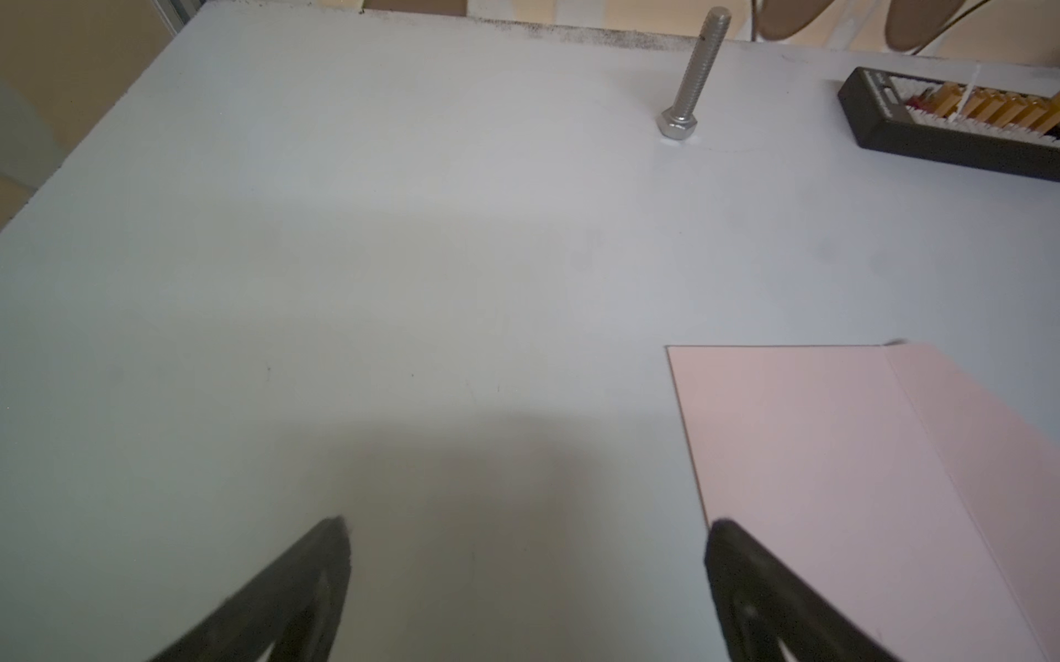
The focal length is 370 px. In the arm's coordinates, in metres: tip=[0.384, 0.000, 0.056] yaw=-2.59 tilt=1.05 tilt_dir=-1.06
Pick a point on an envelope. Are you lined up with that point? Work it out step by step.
Envelope: pixel (849, 458)
Going straight down, the gripper lands at: (518, 551)
Gap right in the image ≈ 0.138 m
Gap up in the image ≈ 0.032 m
Image right, in the arm's axes = (cos(yaw), sin(yaw)) = (cos(-2.59), sin(-2.59)) = (-0.852, -0.524)
Image up, in the arm's axes = (-sin(yaw), cos(yaw)) = (0.524, -0.852)
Move = gap right × image right + gap up × image up = 0.138 × (-0.852, -0.524) + 0.032 × (0.524, -0.852) = (-0.101, -0.100) m
Goal = tip + move = (0.384, 0.000) + (-0.101, -0.100) = (0.283, -0.100) m
Length of the move = √((-0.101)² + (-0.100)²) = 0.142 m
Lined up (within 0.02 m)? 0.142 ≥ 0.02, so no
